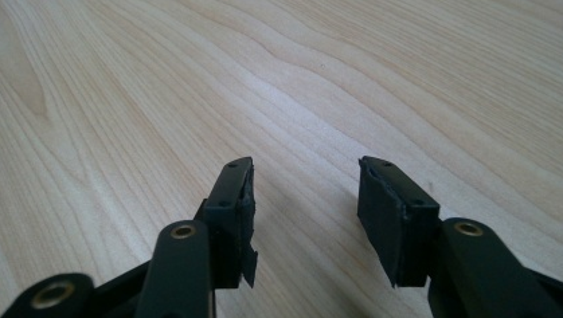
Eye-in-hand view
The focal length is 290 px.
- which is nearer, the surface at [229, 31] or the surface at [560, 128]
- the surface at [560, 128]
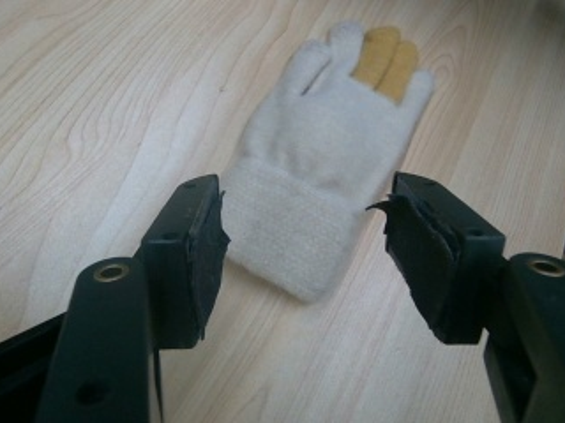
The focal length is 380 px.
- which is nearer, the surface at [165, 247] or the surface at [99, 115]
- the surface at [165, 247]
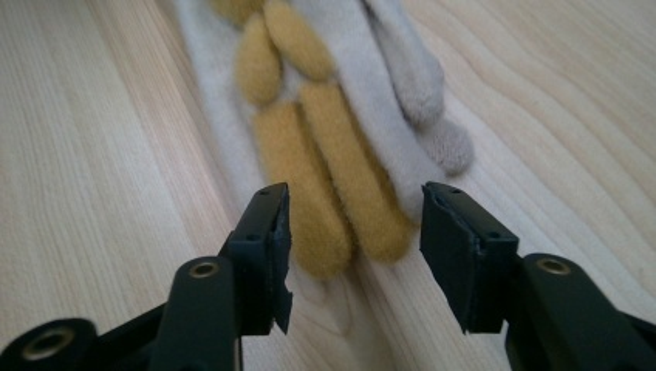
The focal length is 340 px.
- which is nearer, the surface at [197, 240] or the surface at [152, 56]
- the surface at [197, 240]
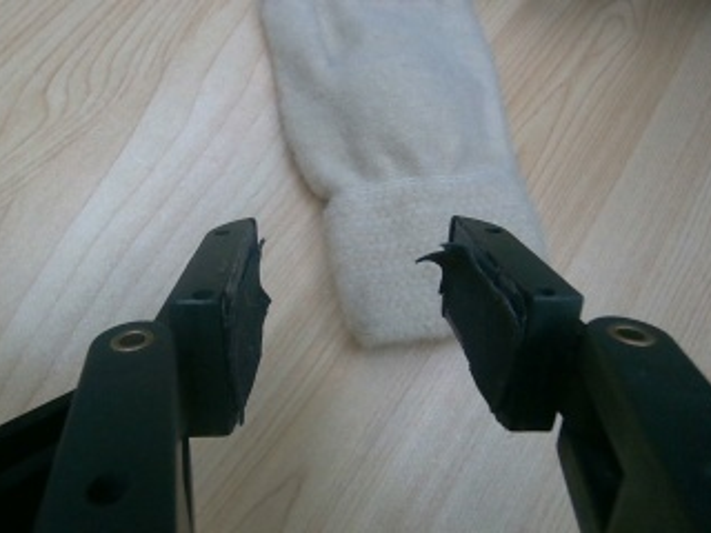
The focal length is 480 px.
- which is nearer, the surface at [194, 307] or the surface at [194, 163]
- the surface at [194, 307]
